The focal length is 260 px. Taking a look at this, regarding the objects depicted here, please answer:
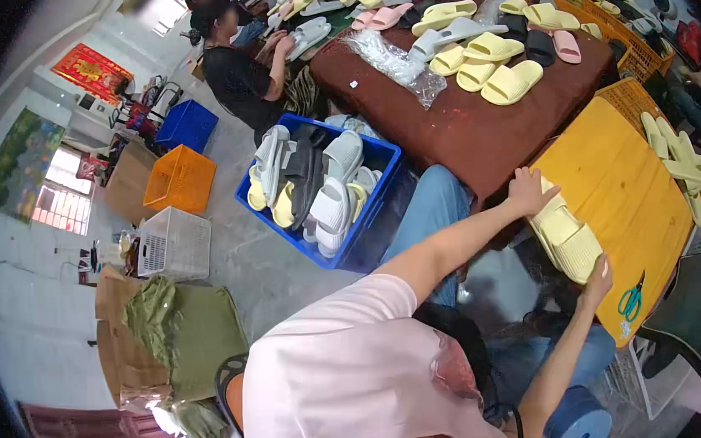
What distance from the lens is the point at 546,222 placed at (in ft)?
1.54

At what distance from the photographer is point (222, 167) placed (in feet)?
6.85

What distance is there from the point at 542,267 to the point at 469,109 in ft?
2.36

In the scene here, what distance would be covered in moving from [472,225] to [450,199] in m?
0.18

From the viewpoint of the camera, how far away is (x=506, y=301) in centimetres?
88.0

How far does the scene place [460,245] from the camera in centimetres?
40.0

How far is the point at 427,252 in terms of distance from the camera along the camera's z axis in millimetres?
382

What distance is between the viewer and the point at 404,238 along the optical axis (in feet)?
2.10

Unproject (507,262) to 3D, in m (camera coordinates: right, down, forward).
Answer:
(0.645, 0.177, 0.907)

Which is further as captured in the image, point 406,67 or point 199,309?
point 199,309

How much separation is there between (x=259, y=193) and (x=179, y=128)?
6.306 ft

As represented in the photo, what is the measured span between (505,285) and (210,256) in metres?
1.92

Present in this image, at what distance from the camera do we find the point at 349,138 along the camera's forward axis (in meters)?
0.88

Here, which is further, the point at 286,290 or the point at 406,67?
the point at 286,290

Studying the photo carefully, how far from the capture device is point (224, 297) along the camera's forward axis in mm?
1463

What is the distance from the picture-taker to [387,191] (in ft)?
2.77

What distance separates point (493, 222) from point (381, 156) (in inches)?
28.54

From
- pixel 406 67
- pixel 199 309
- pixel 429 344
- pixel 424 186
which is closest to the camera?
pixel 429 344

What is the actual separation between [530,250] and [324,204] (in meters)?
0.85

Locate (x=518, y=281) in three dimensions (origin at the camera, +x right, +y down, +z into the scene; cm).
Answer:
(69.2, 25.2, 87.4)

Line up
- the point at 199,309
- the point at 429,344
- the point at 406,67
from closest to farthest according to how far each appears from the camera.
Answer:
the point at 429,344, the point at 406,67, the point at 199,309

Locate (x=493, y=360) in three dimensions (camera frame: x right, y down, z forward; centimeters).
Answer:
(32.6, 32.4, 45.9)
